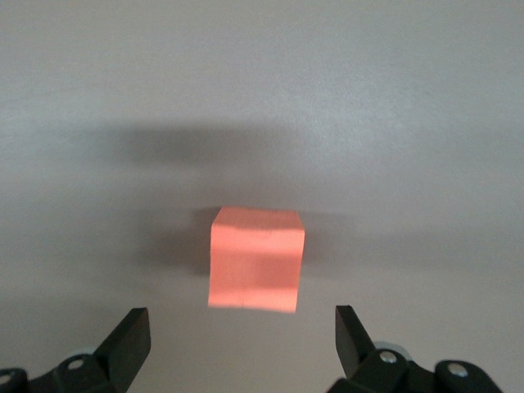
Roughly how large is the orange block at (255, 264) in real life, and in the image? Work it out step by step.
Physical size ≈ 7.8 cm
Edge pixels: (252, 308), (259, 210)
Apparent size = sqrt((259 - 252)^2 + (308 - 210)^2) = 98 px
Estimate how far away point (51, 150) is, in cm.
26.6
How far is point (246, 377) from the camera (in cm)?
30.8
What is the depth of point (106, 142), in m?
0.264
